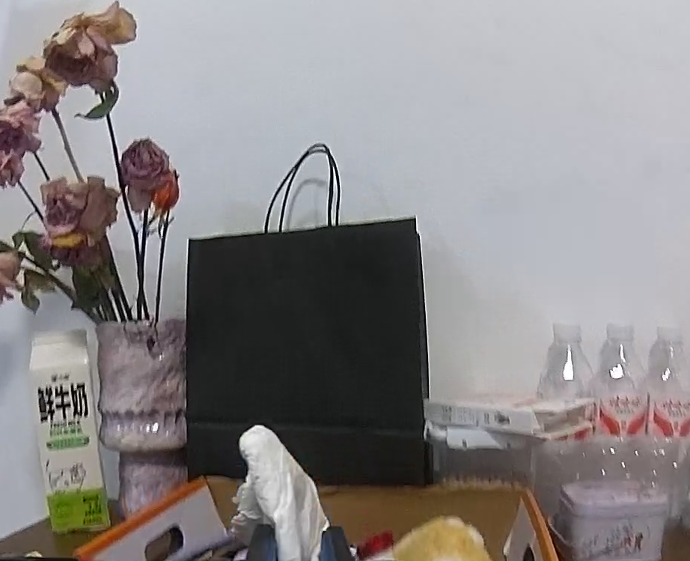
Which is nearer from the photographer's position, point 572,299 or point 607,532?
point 607,532

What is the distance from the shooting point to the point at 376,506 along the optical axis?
19.71 inches

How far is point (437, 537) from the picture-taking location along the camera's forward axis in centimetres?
30.9

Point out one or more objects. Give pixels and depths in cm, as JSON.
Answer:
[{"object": "plain white wall", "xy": [559, 130], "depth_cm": 61.9}]

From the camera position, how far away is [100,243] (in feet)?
1.784

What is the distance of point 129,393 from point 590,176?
22.94 inches

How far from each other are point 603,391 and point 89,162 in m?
0.748

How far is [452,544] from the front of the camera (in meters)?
0.298

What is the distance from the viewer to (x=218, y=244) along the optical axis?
0.587 metres

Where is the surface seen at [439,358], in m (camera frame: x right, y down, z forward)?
(0.109, 0.087, 0.631)

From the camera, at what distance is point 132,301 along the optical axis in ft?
2.240

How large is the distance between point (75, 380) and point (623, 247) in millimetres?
645

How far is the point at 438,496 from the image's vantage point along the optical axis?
490 mm

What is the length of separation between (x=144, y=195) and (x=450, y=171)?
342 mm

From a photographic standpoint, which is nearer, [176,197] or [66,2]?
[176,197]

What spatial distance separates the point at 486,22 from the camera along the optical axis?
25.47 inches

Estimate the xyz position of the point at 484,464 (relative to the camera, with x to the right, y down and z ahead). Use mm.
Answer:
(139, 174, 510)

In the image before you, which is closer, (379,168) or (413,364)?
(413,364)
